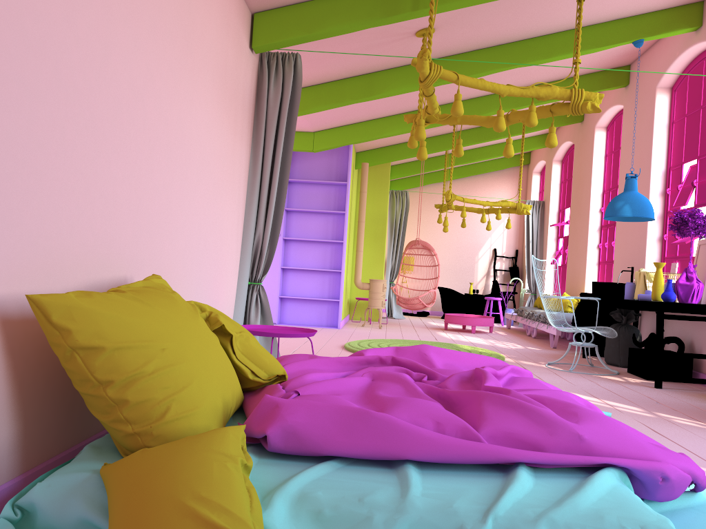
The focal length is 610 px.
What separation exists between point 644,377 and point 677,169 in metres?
2.84

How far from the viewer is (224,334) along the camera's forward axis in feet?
8.95

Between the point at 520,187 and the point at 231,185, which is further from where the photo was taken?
the point at 520,187

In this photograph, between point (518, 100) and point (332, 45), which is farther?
point (518, 100)

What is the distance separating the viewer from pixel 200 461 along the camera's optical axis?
5.69ft

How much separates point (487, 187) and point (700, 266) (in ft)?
29.5

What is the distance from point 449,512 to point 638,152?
7.69 meters

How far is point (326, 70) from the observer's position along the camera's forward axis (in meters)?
6.55

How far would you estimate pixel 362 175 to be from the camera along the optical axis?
10480 millimetres

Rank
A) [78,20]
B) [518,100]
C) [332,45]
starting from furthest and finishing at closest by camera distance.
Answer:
[518,100] → [332,45] → [78,20]

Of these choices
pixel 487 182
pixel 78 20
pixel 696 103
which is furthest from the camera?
pixel 487 182

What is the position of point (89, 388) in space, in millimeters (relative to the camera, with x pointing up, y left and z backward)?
(-377, 850, -1976)

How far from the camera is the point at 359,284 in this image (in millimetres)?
10450

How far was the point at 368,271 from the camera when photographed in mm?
11894

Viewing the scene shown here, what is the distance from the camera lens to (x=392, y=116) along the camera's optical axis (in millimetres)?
8901

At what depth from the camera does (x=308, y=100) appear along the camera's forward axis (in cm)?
693

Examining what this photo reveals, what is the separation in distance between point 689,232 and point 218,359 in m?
5.20

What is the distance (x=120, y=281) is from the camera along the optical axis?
284 centimetres

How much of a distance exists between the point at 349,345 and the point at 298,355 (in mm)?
3748

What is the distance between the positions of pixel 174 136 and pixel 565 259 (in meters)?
9.98

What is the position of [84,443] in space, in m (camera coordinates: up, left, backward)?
(-0.72, 1.13, -2.57)

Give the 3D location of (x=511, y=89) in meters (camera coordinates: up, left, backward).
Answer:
(1.43, -1.25, -4.82)

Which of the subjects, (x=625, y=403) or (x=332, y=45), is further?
(x=332, y=45)
